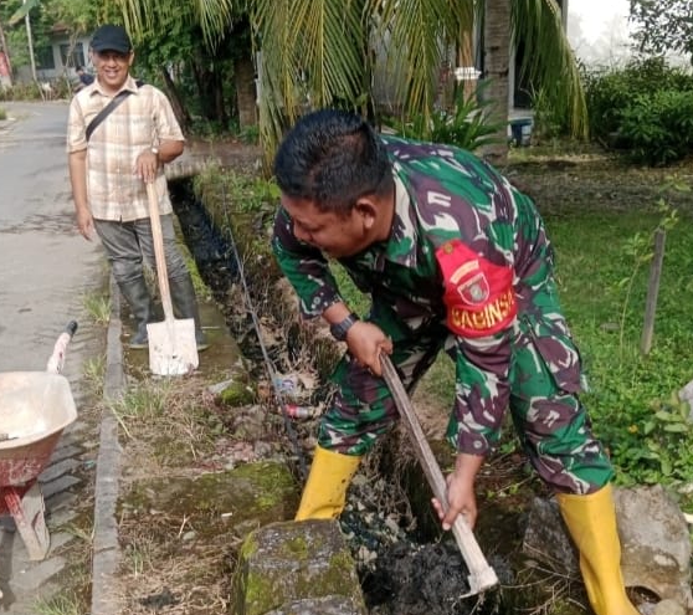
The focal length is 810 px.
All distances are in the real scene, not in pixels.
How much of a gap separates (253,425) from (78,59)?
49.6 metres

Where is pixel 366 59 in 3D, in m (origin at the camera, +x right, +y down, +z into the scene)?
(0.16, -1.95, 6.40)

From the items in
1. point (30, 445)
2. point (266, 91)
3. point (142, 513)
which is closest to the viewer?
point (30, 445)

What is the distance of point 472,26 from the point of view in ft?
21.4

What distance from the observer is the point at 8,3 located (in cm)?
4362

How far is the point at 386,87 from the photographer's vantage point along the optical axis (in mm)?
8571

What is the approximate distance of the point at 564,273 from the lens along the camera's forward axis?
5739mm

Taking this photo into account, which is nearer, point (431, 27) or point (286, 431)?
point (286, 431)

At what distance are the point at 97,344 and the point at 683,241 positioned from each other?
4483mm

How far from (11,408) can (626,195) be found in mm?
7237

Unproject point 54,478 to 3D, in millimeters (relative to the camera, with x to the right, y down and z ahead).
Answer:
(-1364, 799, 3715)

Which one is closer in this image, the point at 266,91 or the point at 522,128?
the point at 266,91

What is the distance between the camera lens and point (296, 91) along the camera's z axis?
6371 mm

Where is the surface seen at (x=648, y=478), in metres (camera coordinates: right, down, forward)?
(1.05, 0.59, 2.80)

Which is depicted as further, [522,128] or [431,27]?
[522,128]

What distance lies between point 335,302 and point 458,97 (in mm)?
5351

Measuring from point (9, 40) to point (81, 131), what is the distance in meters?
51.8

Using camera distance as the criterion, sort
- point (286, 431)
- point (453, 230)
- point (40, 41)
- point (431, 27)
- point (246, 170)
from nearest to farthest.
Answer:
point (453, 230) < point (286, 431) < point (431, 27) < point (246, 170) < point (40, 41)

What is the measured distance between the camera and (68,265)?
7808 mm

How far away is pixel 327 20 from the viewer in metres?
5.73

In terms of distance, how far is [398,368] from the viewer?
2.61m

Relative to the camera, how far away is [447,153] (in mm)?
2182

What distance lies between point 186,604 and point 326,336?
2.34 m
